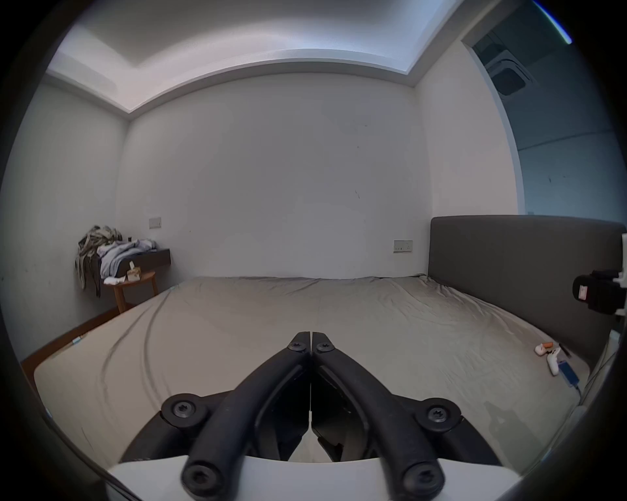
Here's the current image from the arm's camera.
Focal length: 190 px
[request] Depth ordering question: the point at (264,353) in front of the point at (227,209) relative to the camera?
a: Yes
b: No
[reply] a
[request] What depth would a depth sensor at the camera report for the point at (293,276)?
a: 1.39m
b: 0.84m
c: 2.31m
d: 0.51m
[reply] a
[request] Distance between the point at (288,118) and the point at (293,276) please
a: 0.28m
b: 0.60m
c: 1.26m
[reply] c
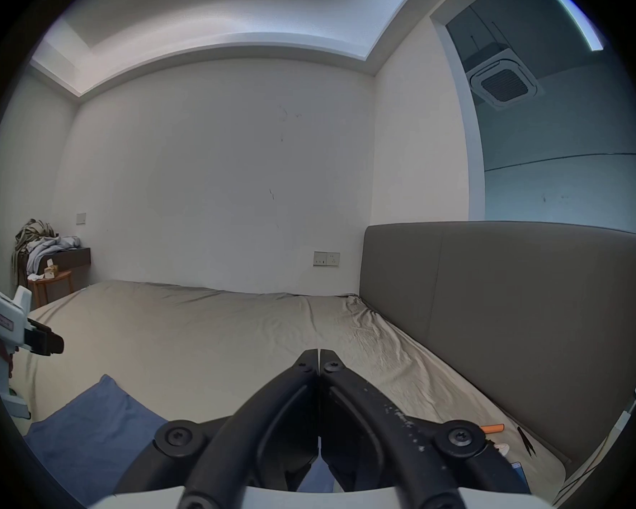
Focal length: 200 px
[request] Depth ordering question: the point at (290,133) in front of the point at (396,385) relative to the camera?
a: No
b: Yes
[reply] a
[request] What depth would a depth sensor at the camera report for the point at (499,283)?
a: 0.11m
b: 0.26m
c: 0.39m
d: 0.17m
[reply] c
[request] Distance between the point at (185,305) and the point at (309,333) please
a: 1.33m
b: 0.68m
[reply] b
